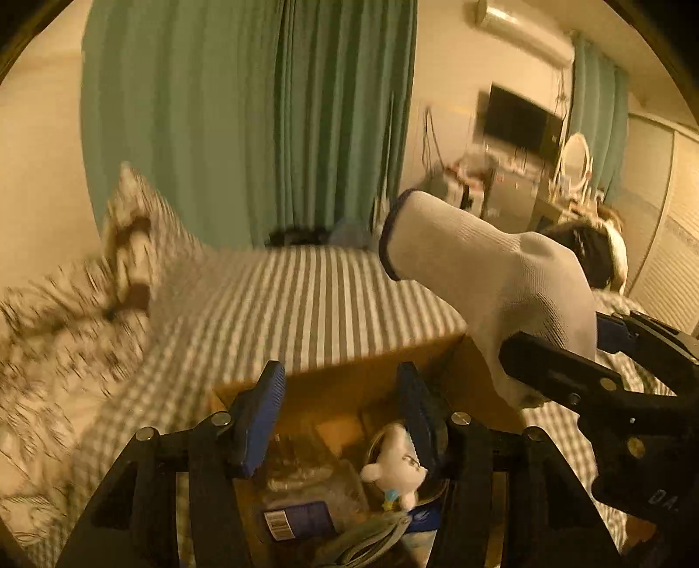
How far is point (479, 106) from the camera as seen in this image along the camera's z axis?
1.382m

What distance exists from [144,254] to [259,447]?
0.291m

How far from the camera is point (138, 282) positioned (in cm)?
24.3

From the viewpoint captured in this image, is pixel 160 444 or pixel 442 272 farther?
pixel 442 272

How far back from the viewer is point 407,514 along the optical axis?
6.60 inches

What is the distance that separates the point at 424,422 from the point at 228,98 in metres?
1.301

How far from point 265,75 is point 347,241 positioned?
122.1 centimetres

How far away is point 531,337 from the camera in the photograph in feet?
0.269

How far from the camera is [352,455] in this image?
228 millimetres

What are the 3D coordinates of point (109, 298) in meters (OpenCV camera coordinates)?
(-0.329, -0.001, 0.282)

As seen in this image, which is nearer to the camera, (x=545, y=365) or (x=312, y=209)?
(x=545, y=365)

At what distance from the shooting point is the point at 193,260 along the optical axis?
1.563 feet

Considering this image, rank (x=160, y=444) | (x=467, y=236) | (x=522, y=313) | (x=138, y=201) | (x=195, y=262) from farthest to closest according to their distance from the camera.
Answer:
1. (x=195, y=262)
2. (x=138, y=201)
3. (x=467, y=236)
4. (x=522, y=313)
5. (x=160, y=444)

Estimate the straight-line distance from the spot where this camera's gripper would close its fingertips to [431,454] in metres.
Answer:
0.070

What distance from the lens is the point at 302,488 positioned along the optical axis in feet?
0.509

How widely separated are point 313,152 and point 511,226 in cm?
150.7

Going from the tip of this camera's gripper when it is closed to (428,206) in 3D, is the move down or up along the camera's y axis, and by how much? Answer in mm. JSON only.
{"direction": "up", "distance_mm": 82}

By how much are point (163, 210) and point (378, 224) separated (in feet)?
4.071

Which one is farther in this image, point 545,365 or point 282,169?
point 282,169

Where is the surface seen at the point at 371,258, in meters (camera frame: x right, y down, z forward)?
(0.058, -0.075, 0.483)

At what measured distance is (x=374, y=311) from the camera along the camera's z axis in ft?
1.242

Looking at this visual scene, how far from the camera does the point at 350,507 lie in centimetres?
15.2

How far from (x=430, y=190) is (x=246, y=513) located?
1975 mm

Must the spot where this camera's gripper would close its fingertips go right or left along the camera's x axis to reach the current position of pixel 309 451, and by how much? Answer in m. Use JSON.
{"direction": "left", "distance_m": 0.025}

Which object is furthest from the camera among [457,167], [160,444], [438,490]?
[457,167]

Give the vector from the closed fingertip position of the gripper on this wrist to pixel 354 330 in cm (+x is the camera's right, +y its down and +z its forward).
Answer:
(1.9, 0.6, 21.9)

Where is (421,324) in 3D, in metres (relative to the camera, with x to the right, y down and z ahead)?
(0.113, 0.034, 0.360)
